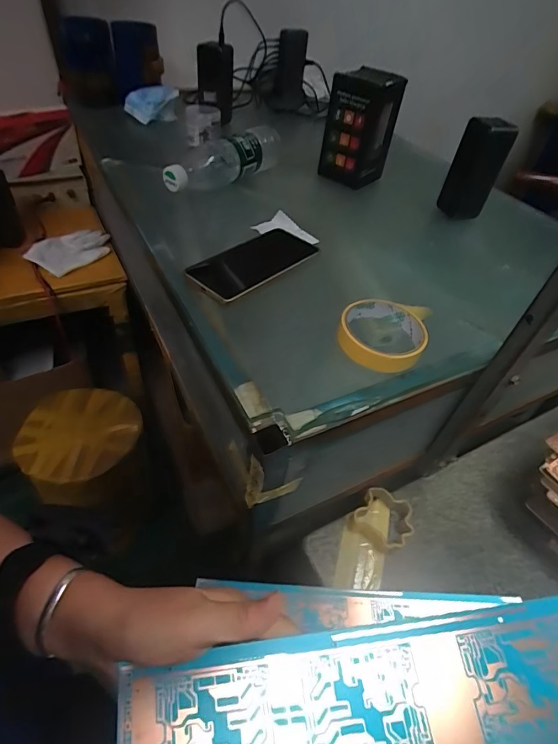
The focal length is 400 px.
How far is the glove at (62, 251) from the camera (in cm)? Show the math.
Endpoints: (23, 257), (109, 237)
True size ≈ 17.0 cm
Size in pixels = √((109 - 23)² + (257 - 237)²) = 88 px
Distance from the camera = focal length · true size / size in pixels = 400 · 17.0 / 88 = 77.3 cm
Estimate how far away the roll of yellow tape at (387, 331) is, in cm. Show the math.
Endpoints: (336, 336), (428, 336)
True size ≈ 9.3 cm
Size in pixels = 428 - 336 = 92 px
Distance from the camera = focal length · true size / size in pixels = 400 · 9.3 / 92 = 40.4 cm
